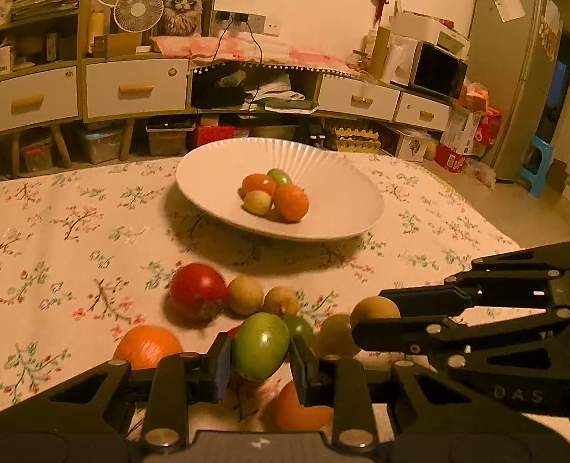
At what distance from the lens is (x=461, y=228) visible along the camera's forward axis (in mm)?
403

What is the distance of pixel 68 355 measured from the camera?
0.541 feet

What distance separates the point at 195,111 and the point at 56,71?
539mm

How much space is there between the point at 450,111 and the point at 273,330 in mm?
2012

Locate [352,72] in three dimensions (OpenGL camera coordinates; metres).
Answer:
(0.308, 0.714, -1.337)

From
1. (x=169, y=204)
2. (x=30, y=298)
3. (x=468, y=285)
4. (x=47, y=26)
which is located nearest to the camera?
(x=468, y=285)

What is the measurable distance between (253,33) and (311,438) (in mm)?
1536

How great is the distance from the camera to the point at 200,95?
1109 mm

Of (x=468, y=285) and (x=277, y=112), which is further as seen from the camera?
(x=277, y=112)

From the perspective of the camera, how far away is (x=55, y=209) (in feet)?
0.911

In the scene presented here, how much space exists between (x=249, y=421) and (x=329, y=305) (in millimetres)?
110

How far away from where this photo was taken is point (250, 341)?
14.1 centimetres

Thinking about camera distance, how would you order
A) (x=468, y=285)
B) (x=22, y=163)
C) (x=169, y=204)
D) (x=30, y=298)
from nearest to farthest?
(x=468, y=285) → (x=30, y=298) → (x=169, y=204) → (x=22, y=163)

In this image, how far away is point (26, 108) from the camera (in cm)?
80.5

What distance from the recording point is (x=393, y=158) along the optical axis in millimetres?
570

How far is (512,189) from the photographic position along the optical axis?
78.40 inches

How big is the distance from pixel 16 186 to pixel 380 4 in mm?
1835

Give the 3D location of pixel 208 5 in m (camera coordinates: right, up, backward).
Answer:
(-0.293, 0.967, -1.124)

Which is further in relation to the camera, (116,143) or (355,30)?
(355,30)

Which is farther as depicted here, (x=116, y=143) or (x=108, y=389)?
(x=116, y=143)

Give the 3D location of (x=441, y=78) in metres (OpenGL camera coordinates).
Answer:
(0.851, 0.842, -1.509)

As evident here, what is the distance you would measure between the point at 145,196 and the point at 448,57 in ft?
5.756

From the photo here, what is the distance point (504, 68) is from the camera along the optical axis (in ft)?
5.301
